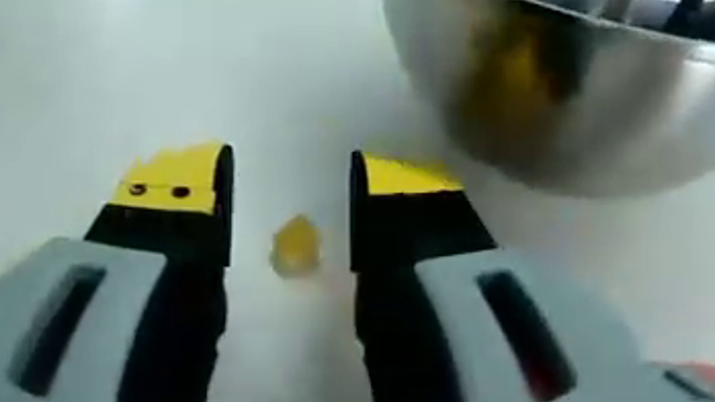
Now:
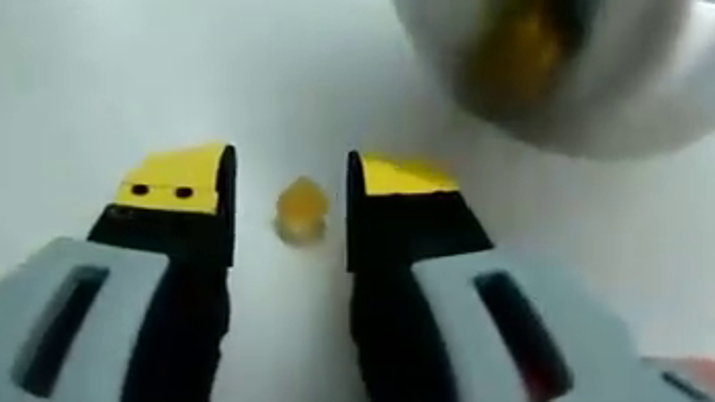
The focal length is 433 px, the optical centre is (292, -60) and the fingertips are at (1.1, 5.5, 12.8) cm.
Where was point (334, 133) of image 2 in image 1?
[338, 152]
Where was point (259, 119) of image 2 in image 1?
[263, 135]
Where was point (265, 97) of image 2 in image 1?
[271, 114]
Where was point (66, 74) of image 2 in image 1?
[77, 97]
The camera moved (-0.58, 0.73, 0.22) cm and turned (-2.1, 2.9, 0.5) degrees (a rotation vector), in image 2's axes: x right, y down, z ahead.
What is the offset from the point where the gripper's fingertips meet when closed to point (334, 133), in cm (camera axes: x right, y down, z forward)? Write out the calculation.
Same point in image 1: (338, 152)
Lens distortion: too large to triangulate
Depth by eye ≈ 14.9 cm
Right of the camera ≈ 1.6 cm
Down from the camera ≈ 7.1 cm
Offset = (right, down, depth) − fingertips = (1.6, 7.1, 14.9) − (1.1, 5.5, 12.8) = (0.5, 1.6, 2.1) cm
Is that point where the fingertips would close? no
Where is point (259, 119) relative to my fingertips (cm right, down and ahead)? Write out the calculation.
Same point in image 1: (263, 135)
Lens distortion: large, but it has little effect on this depth
Without the rotation = (263, 135) rotated by (2.1, -2.9, -0.5) degrees = (243, 117)
Shift in x = 243 − 259 = -16 px
Pixels from centre = 243 − 292 = -49 px
Depth = (focal length × move right − pixels from centre × move ahead) / shift = (433 × (-0.58) − (-49) × 0.22) / (-16) = (-251.14 − (-10.78)) / (-16) = -240.36 / (-16) = 15.0 cm
Right of the camera ≈ -1.2 cm
Down from the camera ≈ 6.6 cm
Offset = (right, down, depth) − fingertips = (-1.2, 6.6, 15.0) − (1.1, 5.5, 12.8) = (-2.3, 1.1, 2.2) cm
Is that point where the fingertips would close? no
